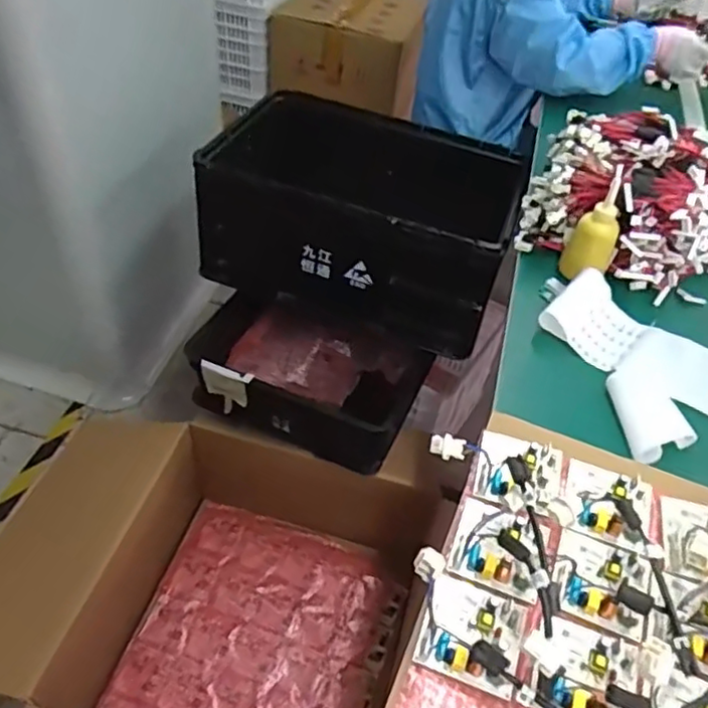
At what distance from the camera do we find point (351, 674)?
1.231 meters

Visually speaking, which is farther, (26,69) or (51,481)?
(51,481)

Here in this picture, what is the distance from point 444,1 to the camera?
153.5 centimetres

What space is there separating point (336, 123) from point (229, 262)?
0.398 meters

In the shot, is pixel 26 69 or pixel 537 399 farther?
pixel 26 69

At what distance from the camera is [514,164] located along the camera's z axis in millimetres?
1412

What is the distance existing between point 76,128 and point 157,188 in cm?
29.5

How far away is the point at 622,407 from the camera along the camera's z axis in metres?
0.775

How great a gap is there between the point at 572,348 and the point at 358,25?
72.26 inches

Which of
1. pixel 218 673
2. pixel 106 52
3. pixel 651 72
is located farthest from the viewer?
pixel 651 72

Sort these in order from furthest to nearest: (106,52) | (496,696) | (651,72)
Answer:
(651,72) > (106,52) > (496,696)

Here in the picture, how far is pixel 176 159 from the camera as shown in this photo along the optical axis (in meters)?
1.638

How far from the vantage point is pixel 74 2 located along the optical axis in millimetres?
1253

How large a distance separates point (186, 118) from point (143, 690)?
1.278 meters

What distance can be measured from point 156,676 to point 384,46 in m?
1.886

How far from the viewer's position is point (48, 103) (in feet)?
4.183

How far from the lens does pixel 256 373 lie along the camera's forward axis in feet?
4.312

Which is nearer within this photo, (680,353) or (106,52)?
(680,353)

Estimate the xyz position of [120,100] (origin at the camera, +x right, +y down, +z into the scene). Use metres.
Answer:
(-0.520, -0.565, 1.440)

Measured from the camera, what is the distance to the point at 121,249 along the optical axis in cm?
167.2

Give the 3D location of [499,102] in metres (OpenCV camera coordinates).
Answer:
(0.353, -0.612, 1.572)

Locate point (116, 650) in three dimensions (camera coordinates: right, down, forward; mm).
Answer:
(-463, 577, 1260)

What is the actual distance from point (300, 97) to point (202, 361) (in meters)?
0.627
